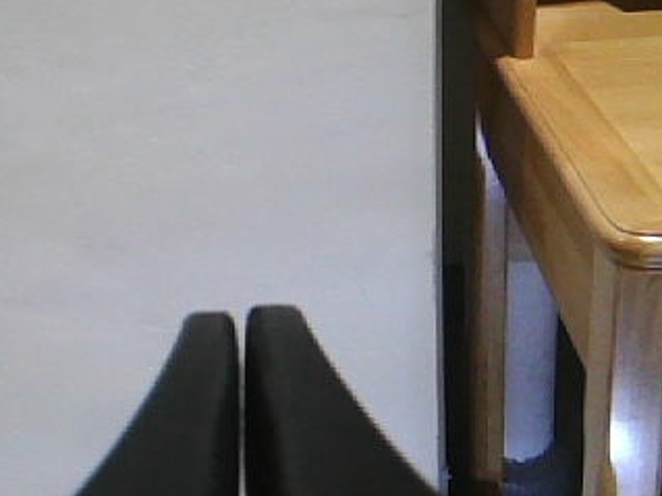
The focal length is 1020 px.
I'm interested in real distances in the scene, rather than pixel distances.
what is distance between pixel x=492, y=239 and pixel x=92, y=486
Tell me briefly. Close to 103.0 cm.
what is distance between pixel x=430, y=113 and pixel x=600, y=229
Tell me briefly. Close to 26.7 cm.
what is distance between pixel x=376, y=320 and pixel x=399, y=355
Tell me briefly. Close to 4.4 cm.
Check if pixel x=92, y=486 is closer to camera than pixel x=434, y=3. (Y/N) Y.
